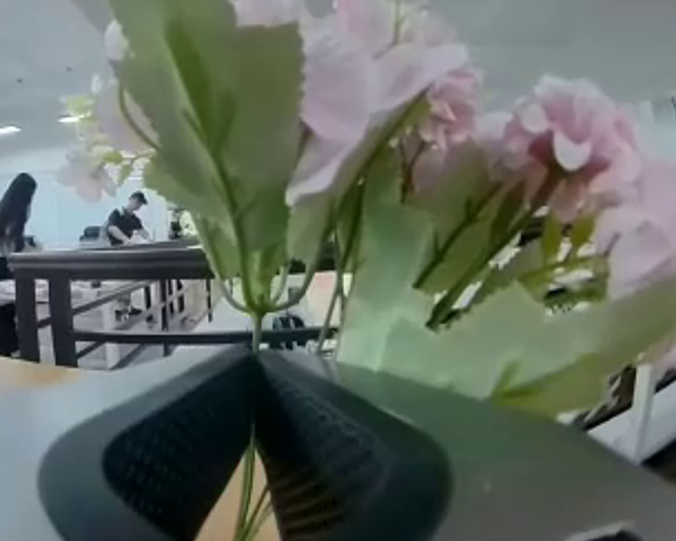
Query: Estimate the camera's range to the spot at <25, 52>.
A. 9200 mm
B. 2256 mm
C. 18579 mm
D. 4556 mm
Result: B. 2256 mm
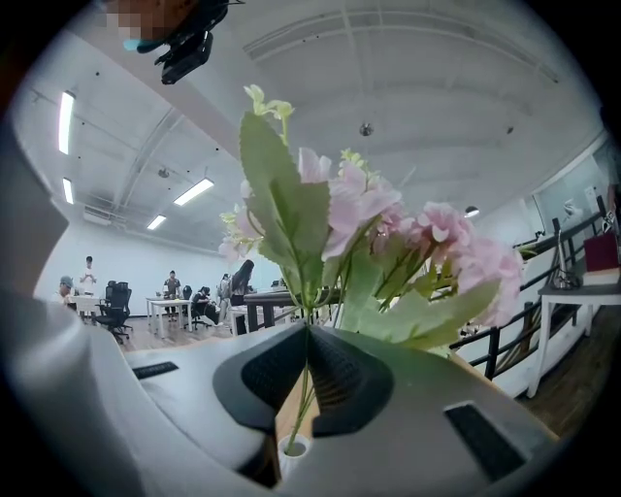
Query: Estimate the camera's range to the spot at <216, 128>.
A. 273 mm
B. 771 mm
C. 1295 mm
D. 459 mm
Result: B. 771 mm
